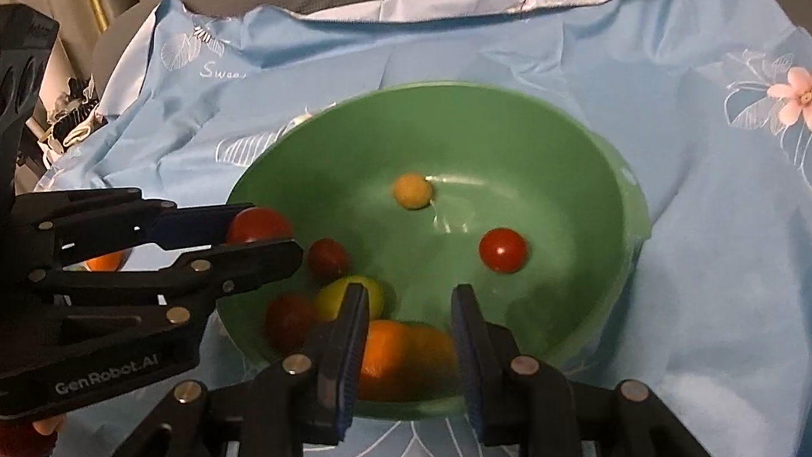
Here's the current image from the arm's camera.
1. The small yellow fruit seen at (x=411, y=191) width, in cm?
About 2.8 centimetres.
2. Which object, the orange fruit seen at (x=408, y=361) or the small yellow fruit seen at (x=411, y=191), has more distance to the camera?
The small yellow fruit is the farther one.
3. How distant is the small yellow fruit seen at (x=411, y=191) from the orange fruit seen at (x=408, y=361), in cm?
12.9 centimetres or so.
